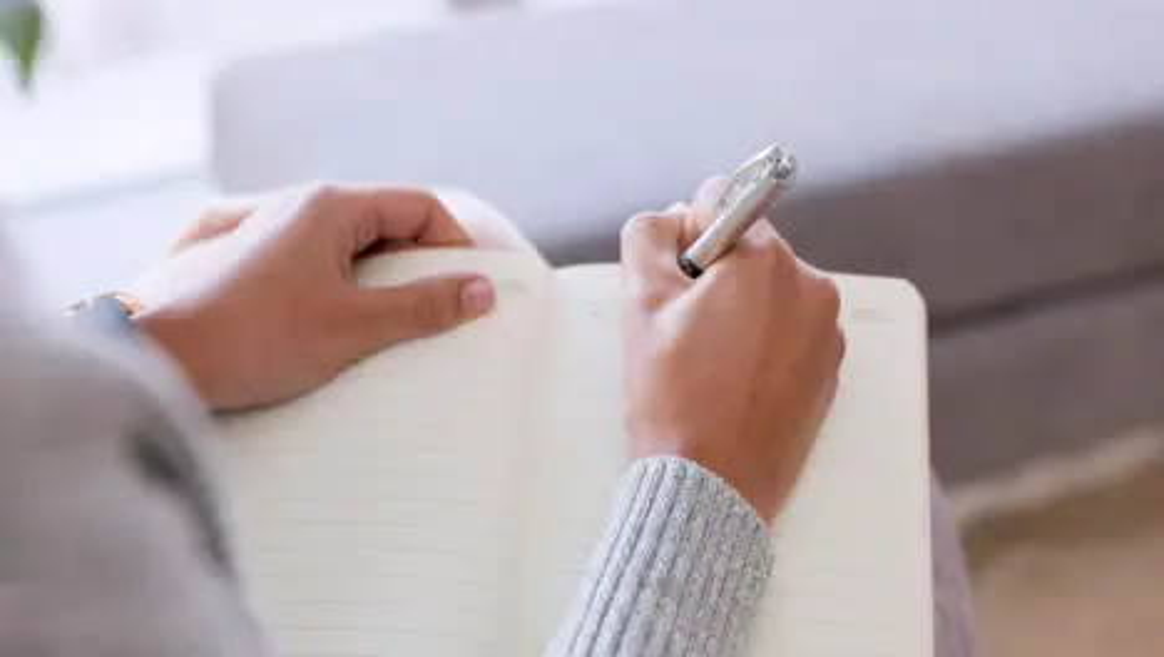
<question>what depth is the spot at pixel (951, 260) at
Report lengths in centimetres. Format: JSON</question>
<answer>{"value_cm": 146.7}</answer>
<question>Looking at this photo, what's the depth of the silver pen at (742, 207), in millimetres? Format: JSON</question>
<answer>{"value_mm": 1084}</answer>
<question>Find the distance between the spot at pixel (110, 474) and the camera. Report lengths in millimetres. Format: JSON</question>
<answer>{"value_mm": 731}</answer>
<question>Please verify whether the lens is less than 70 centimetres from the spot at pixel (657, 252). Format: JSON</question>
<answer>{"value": false}</answer>
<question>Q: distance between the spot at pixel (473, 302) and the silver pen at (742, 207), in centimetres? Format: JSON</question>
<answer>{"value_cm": 12.4}</answer>
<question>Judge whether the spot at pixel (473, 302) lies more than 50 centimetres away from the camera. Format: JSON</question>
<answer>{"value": true}</answer>
